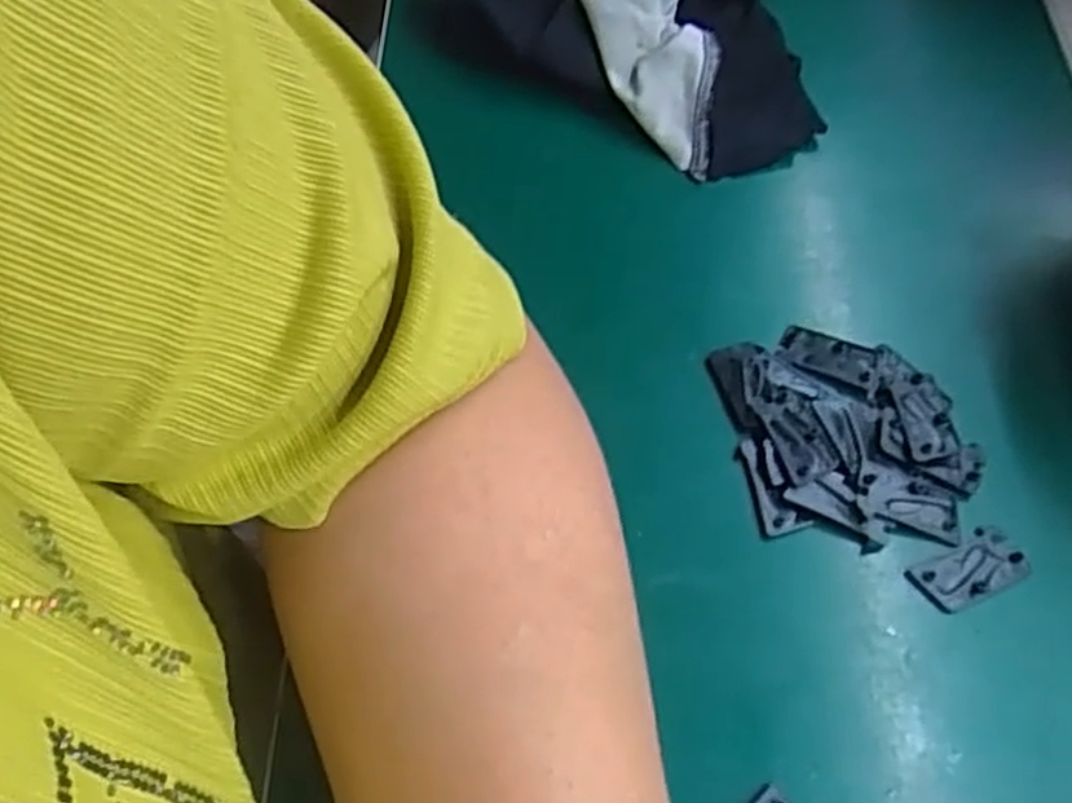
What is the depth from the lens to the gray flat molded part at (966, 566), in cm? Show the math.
Opposite edges: (926, 598), (1016, 546)
True size across the line of sight ~ 3.2 cm
Apparent size = sqrt((1016 - 926)**2 + (598 - 546)**2) = 104 px
Focal length ~ 950 px
Depth = focal length * true size / apparent size = 950 * 3.2 / 104 = 29.2 cm
